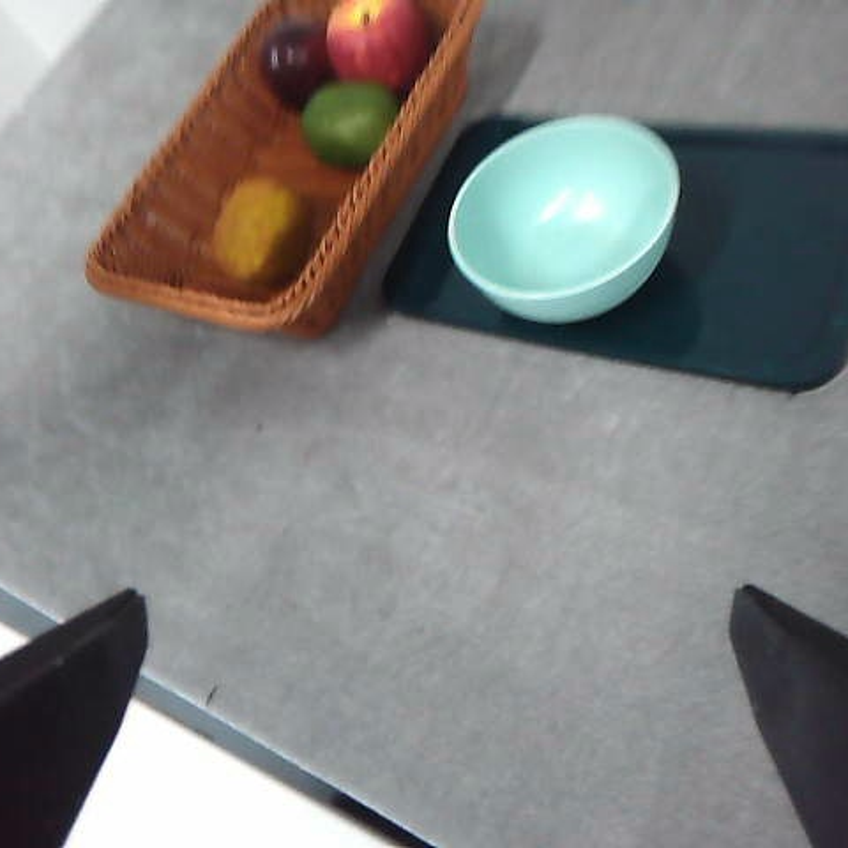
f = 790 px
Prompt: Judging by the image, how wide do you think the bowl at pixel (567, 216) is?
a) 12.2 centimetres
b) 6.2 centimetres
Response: a

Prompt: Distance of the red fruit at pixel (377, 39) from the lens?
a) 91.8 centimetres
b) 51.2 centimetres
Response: b

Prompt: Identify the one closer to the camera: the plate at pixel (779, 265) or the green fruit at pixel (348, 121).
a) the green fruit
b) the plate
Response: b

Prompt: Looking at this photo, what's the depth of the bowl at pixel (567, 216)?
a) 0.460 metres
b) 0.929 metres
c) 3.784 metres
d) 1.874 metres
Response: a

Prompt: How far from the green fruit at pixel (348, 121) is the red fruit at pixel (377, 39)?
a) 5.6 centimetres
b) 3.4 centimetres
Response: a

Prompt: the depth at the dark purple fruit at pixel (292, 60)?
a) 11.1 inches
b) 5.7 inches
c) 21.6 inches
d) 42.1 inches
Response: c

